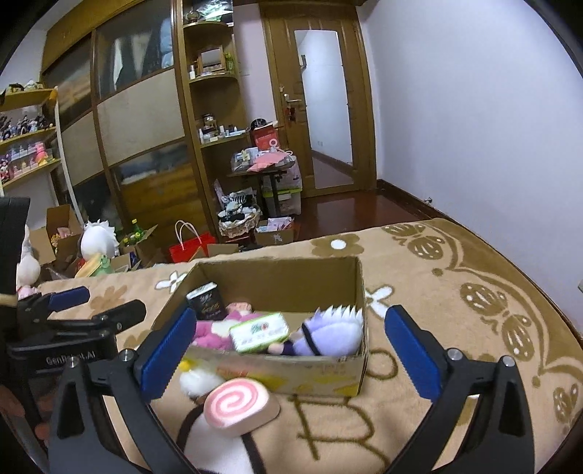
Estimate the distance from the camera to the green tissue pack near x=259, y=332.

19.6cm

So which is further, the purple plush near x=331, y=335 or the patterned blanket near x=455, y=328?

The patterned blanket

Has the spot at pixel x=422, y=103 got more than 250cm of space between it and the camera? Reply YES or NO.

NO

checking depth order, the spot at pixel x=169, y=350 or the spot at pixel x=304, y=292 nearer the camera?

The spot at pixel x=169, y=350

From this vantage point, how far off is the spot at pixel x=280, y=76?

155.7cm

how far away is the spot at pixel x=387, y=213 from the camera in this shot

171.1cm

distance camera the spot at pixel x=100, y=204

131.6cm

